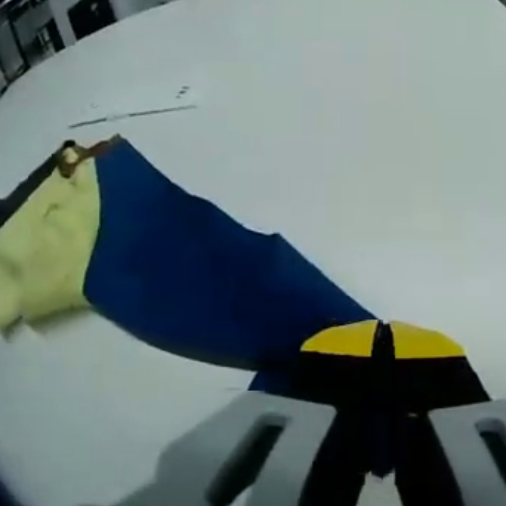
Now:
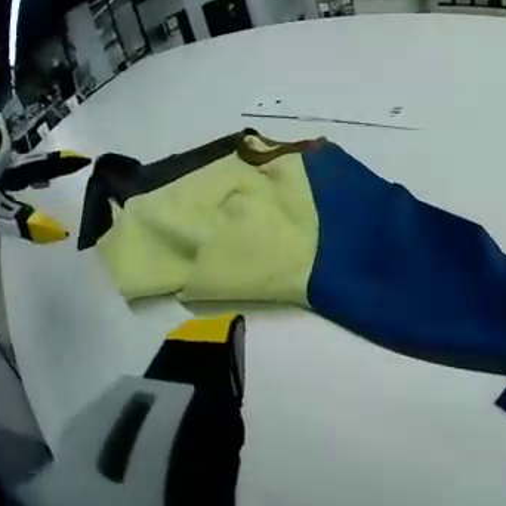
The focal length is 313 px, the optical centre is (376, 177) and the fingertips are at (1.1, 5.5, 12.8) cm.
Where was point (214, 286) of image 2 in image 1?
[33, 301]
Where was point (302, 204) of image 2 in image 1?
[92, 209]
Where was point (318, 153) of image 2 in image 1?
[109, 153]
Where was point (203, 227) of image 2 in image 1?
[27, 247]
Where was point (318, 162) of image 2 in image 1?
[108, 163]
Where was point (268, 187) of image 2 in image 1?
[73, 197]
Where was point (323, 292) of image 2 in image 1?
[98, 293]
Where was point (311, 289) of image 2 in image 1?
[87, 291]
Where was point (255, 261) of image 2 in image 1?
[54, 271]
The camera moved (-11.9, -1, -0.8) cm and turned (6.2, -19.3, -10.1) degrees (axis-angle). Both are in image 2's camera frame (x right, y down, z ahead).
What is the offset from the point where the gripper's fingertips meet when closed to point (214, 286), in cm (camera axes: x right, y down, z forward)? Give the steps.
Same point in image 1: (33, 301)
Lens distortion: too large to triangulate
Depth ≈ 20.7 cm
Right of the camera ≈ -12.5 cm
Down from the camera ≈ 8.4 cm
Offset = (right, down, depth) - fingertips = (-12.5, 8.4, 20.7) - (1.1, 5.5, 12.8) = (-13.6, 2.9, 7.9) cm
Would closing now pinch that exact spot? no
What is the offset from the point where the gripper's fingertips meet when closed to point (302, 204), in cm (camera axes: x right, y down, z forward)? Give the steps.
Same point in image 1: (92, 209)
Lens distortion: too large to triangulate
Depth ≈ 27.9 cm
Right of the camera ≈ -6.8 cm
Down from the camera ≈ 2.5 cm
Offset = (right, down, depth) - fingertips = (-6.8, 2.5, 27.9) - (1.1, 5.5, 12.8) = (-7.9, -3.0, 15.1) cm
Would closing now pinch that exact spot? no
